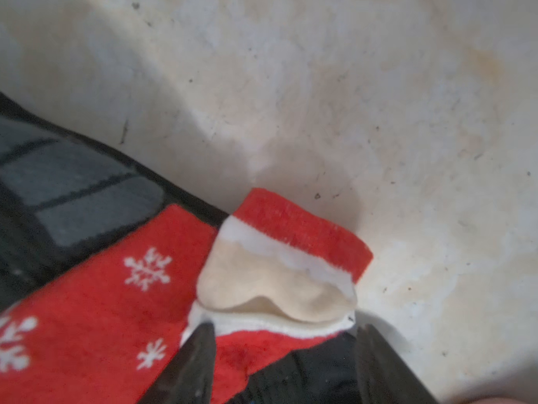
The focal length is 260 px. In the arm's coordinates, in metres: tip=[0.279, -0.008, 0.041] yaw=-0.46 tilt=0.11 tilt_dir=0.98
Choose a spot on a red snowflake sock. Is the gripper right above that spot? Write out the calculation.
Red snowflake sock: pixel (286, 265)
Spot straight below the gripper: (278, 329)
Gap right in the picture ≈ 0.003 m
Gap up in the picture ≈ 0.024 m
Picture right, in the arm's axes = (cos(yaw), sin(yaw)) = (cos(-0.46), sin(-0.46)) = (0.896, -0.444)
Picture up, in the arm's axes = (-sin(yaw), cos(yaw)) = (0.444, 0.896)
Move = gap right * picture right + gap up * picture up = 0.003 * (0.896, -0.444) + 0.024 * (0.444, 0.896) = (0.013, 0.020) m
New position = tip + move = (0.279, -0.008) + (0.013, 0.020) = (0.292, 0.012) m
Distance to move = sqrt(0.013^2 + 0.020^2) = 0.024 m
Lined up (within 0.02 m)? 0.024 >= 0.02, so no
